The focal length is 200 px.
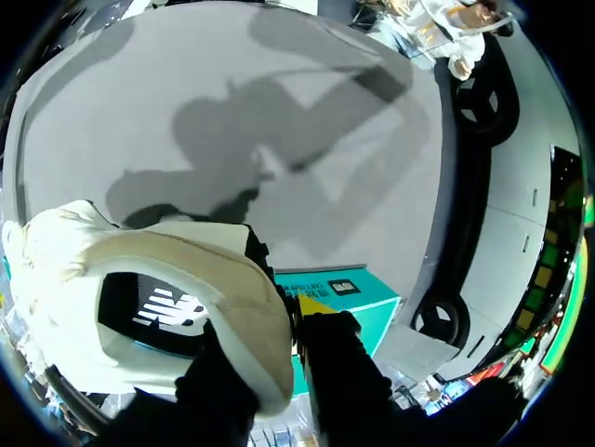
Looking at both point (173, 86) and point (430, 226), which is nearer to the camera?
point (173, 86)

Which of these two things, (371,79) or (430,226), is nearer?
(371,79)

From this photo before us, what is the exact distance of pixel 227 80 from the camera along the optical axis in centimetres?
27.8

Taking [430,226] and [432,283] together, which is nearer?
[430,226]

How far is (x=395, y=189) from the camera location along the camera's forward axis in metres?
0.444

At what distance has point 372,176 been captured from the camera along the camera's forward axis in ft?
1.358

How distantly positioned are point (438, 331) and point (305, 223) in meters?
2.643

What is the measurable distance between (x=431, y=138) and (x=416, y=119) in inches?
3.48

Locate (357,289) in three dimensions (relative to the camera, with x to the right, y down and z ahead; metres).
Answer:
(0.135, 0.135, 0.371)

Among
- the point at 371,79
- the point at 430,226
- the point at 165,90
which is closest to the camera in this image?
the point at 165,90

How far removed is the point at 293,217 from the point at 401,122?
374 millimetres

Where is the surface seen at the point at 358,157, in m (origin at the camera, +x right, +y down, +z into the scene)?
(0.145, -0.141, 0.392)

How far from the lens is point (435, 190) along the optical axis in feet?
1.643

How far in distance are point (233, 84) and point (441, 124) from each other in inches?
24.77

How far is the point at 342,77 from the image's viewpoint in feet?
1.094

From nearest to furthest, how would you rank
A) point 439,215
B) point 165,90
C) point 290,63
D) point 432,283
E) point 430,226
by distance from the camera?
point 165,90
point 290,63
point 430,226
point 439,215
point 432,283

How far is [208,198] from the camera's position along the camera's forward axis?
0.329 meters

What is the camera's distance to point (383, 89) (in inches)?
14.38

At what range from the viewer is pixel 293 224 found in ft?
1.275

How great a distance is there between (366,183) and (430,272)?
2.258 meters

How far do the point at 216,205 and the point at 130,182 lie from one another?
0.184 meters

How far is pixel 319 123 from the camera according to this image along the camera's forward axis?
13.75 inches

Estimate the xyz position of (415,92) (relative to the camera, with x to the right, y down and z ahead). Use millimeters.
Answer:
(359, -378, 392)
